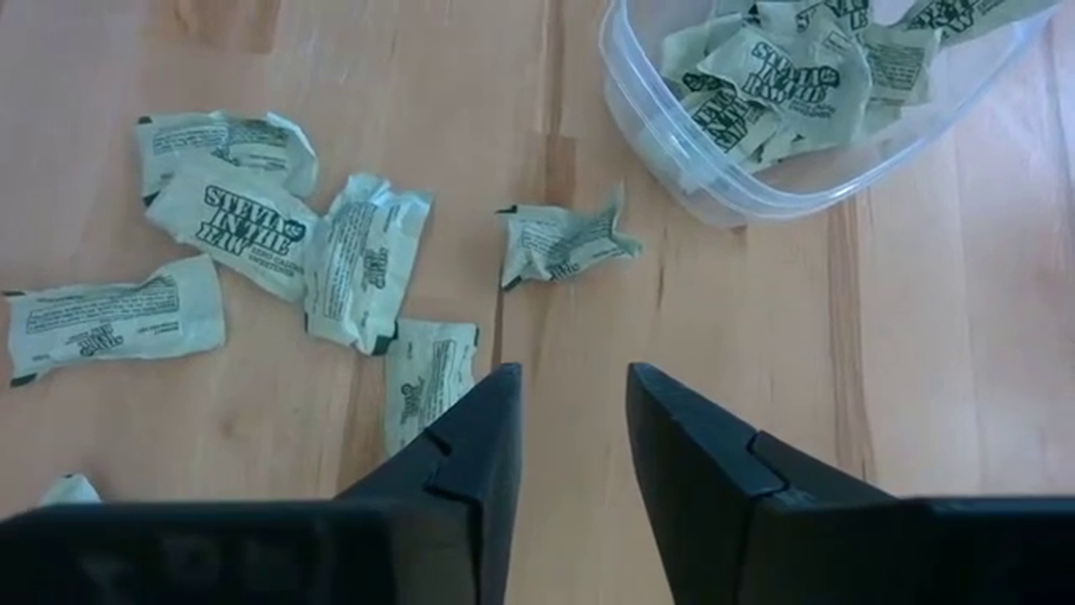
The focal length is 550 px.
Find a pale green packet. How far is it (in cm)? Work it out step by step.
Position in the image: (262, 143)
Edges: (142, 158), (315, 152)
Span in pixels = sqrt((315 - 142)^2 + (158 - 152)^2) = 173 px
True span: about 5.2 cm
Distance = focal length * true span / span in pixels = 550 * 5.2 / 173 = 16.5 cm
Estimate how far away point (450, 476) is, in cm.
6.2
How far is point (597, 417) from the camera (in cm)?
17.9
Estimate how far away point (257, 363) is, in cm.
16.9
